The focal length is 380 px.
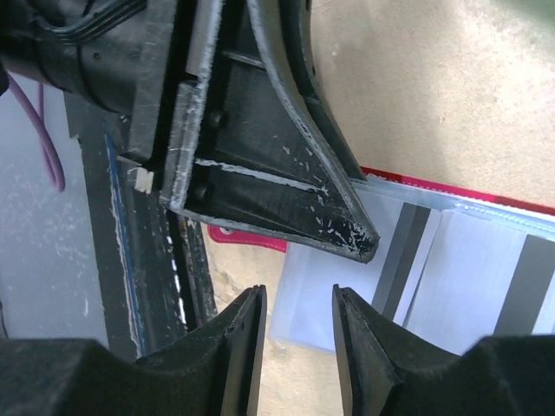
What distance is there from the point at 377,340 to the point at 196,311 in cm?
23.1

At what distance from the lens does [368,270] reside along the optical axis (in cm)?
18.4

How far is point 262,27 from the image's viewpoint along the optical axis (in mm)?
123

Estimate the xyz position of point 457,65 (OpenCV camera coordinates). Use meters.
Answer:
(0.085, -0.068, 0.172)

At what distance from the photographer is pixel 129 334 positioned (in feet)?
1.10

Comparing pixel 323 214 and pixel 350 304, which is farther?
pixel 323 214

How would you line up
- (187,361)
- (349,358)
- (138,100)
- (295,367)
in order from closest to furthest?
(187,361)
(349,358)
(138,100)
(295,367)

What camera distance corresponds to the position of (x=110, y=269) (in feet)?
1.16

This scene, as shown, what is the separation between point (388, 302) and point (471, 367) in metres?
0.15

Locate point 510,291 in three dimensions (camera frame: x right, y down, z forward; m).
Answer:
(0.098, 0.035, 0.151)

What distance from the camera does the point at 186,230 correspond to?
29.9cm

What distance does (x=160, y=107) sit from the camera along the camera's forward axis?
0.14 m

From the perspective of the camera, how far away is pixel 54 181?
42.1cm

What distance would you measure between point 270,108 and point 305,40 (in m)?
0.04

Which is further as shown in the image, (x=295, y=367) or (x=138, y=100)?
(x=295, y=367)

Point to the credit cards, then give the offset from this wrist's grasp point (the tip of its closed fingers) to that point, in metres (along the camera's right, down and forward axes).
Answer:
(485, 277), offset (0.081, 0.002, 0.009)

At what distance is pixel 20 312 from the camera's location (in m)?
0.48

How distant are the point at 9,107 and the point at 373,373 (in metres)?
0.58
